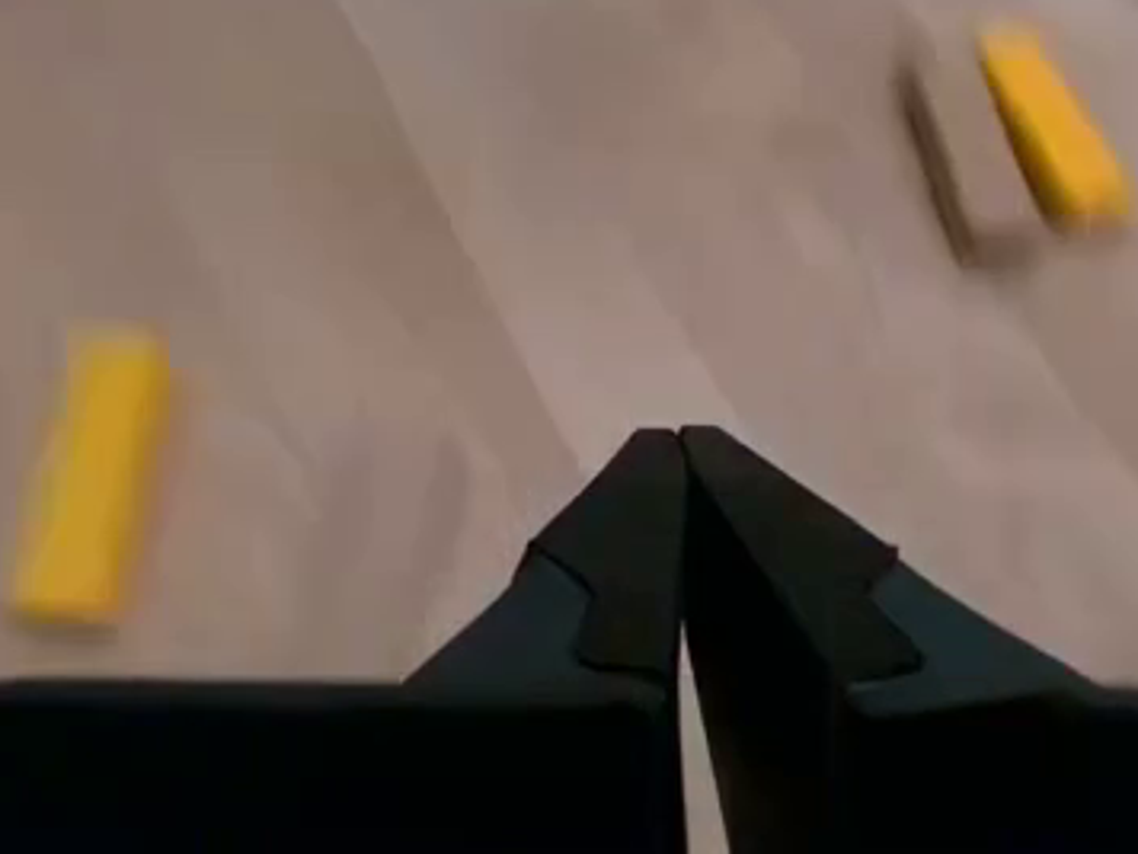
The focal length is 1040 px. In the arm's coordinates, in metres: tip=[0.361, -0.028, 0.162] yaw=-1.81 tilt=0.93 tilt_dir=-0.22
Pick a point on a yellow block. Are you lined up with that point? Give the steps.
Yellow block: pixel (84, 519)
Where the gripper would land if it went straight down: (641, 733)
Error right in the picture ≈ -0.136 m
Error up in the picture ≈ 0.044 m
Picture right, in the arm's axes = (cos(yaw), sin(yaw)) = (cos(-1.81), sin(-1.81)) = (-0.237, -0.972)
Picture up, in the arm's axes = (-sin(yaw), cos(yaw)) = (0.972, -0.237)
Move = error right × picture right + error up × picture up = -0.136 × (-0.237, -0.972) + 0.044 × (0.972, -0.237) = (0.075, 0.122) m
Goal = tip + move = (0.361, -0.028) + (0.075, 0.122) = (0.436, 0.094) m
Length of the move = √(0.075² + 0.122²) = 0.143 m
Lined up (within 0.02 m)? 0.143 ≥ 0.02, so no
